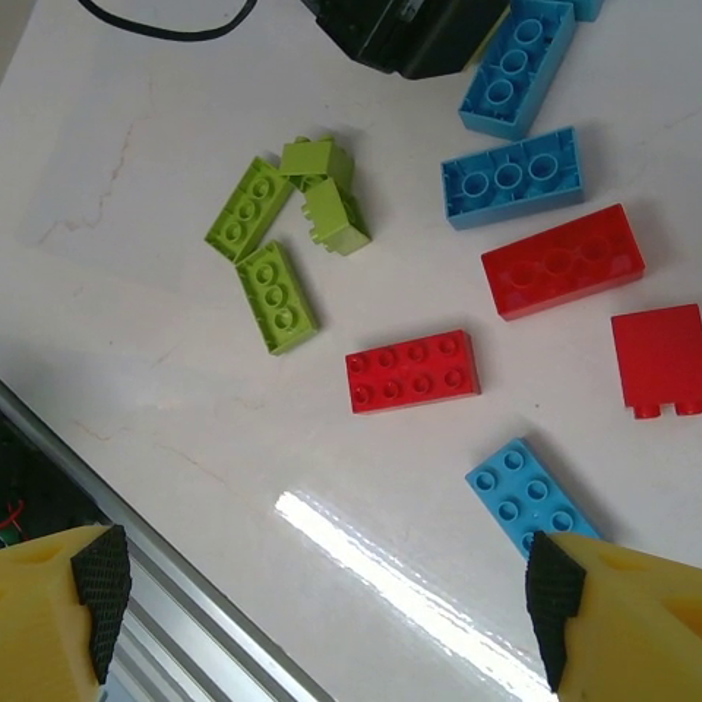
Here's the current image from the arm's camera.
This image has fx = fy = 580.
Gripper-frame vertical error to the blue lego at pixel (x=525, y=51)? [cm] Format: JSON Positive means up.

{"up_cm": 7.8}

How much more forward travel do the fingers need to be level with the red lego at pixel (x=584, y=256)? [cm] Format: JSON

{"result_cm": 18.0}

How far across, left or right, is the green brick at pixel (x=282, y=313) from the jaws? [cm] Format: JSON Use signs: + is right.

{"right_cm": -2.6}

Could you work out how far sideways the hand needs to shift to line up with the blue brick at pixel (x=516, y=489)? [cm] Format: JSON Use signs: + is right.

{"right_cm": 8.6}

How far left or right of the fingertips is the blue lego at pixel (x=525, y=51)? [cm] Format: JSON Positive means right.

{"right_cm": 9.8}

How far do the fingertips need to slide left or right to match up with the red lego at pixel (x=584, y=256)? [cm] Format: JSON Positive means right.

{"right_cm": 11.5}

